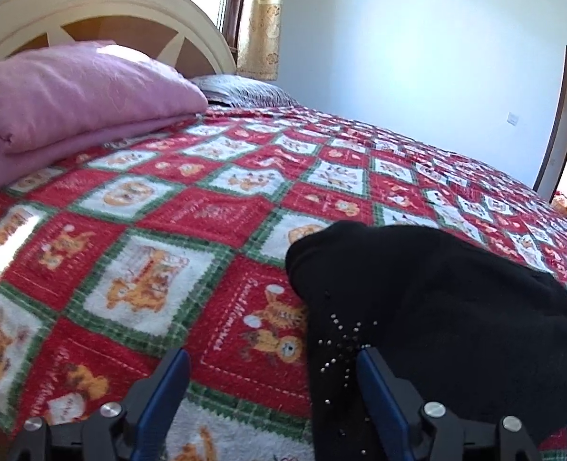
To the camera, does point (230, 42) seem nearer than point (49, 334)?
No

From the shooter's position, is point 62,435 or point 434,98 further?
point 434,98

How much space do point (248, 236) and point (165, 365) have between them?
0.482ft

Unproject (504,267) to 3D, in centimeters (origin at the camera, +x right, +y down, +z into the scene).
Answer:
(16.0, 1.9, 16.5)

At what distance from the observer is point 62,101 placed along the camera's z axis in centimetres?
30.4

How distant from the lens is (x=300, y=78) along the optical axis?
2.171 m

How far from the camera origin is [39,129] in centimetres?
28.1

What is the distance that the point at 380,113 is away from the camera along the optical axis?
212.9cm

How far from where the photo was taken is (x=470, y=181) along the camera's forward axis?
27.26 inches

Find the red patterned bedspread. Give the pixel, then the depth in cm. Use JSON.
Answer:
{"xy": [166, 218], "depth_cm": 23.9}

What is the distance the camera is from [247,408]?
4.70 inches

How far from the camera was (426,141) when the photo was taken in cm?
210.6

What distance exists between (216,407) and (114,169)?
32.1cm

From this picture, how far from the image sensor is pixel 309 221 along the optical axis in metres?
0.269

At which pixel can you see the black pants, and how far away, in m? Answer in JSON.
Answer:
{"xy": [436, 317], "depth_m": 0.131}

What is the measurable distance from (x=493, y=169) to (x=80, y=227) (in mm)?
1711

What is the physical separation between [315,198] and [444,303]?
0.211 m

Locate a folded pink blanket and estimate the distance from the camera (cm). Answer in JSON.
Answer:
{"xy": [61, 102], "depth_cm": 30.3}

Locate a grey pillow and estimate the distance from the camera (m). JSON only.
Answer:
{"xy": [242, 88], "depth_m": 1.092}

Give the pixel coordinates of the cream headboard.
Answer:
[98, 4]

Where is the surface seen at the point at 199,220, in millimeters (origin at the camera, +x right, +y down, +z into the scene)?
(-70, -9, 239)

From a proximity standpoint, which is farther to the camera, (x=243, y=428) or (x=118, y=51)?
(x=118, y=51)
